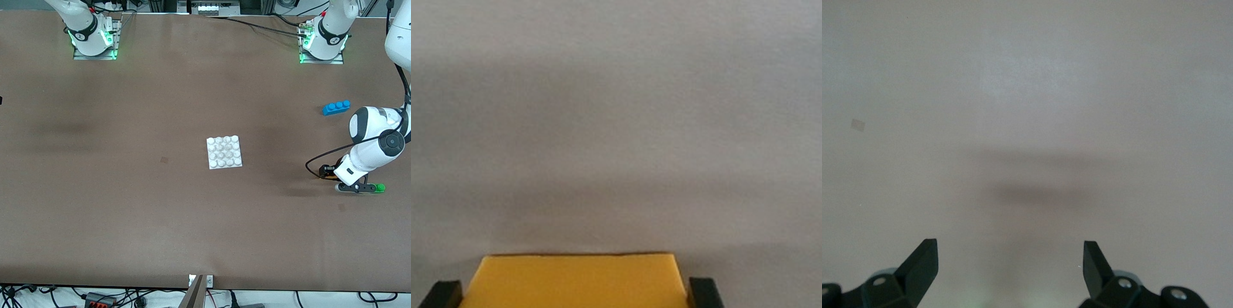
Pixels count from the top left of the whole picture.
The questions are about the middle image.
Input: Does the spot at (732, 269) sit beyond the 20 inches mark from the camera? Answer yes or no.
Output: no
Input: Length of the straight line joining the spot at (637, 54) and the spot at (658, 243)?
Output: approx. 2.5 inches
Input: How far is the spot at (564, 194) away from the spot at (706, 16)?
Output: approx. 2.9 inches
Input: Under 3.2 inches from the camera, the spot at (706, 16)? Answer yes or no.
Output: no
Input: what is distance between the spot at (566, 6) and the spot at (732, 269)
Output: approx. 4.0 inches
